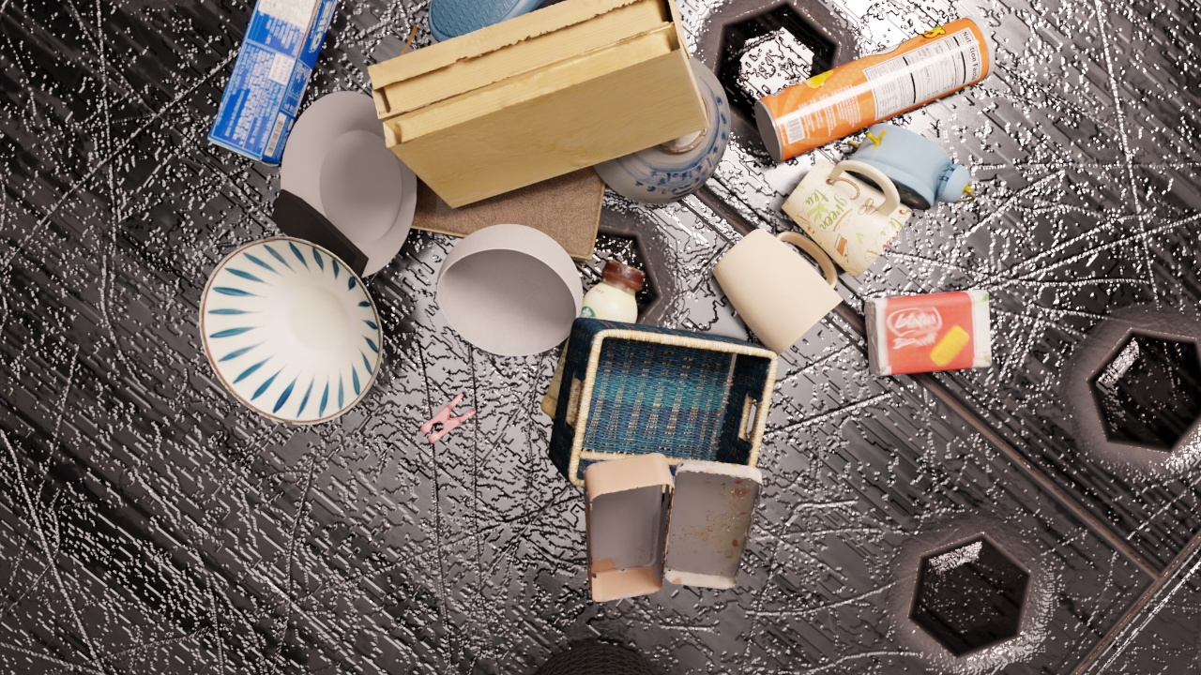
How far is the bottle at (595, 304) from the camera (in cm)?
83.3
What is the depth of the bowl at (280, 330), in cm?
81.8
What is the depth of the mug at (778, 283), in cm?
82.2
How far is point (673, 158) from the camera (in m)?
0.772
